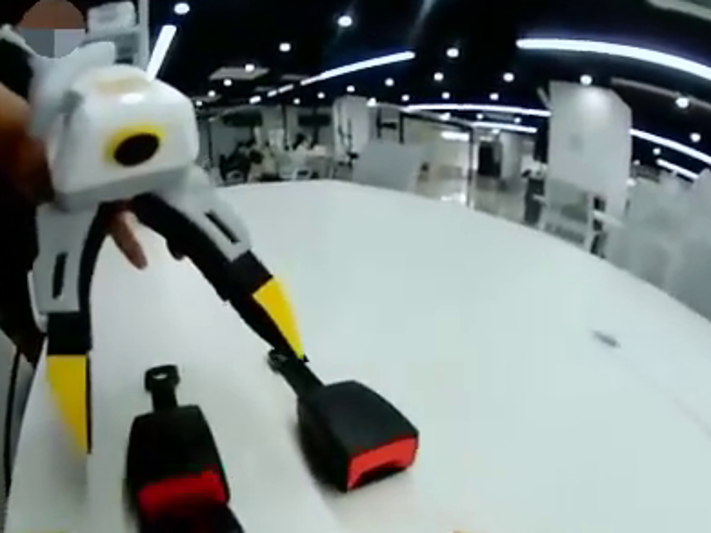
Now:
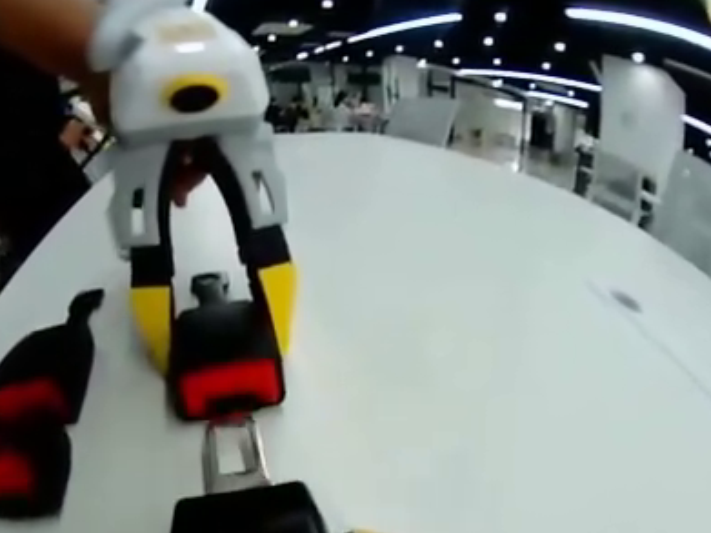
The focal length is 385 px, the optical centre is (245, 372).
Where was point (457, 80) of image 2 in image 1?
[405, 116]
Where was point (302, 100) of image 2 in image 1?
[255, 145]
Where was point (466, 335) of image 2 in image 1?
[505, 391]
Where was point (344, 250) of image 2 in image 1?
[383, 318]
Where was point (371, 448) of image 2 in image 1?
[477, 489]
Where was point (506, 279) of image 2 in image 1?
[515, 334]
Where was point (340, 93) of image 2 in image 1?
[297, 137]
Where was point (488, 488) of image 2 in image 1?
[553, 502]
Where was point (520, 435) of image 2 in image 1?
[562, 462]
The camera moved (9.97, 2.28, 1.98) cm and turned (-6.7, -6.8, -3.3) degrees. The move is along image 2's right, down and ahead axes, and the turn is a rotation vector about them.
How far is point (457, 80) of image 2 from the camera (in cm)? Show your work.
Same point in image 1: (405, 116)
Lens distortion: too large to triangulate
Estimated depth ~ 378.7 cm
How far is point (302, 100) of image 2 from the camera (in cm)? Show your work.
Same point in image 1: (255, 145)
Lens distortion: too large to triangulate
Estimated depth ~ 472.2 cm
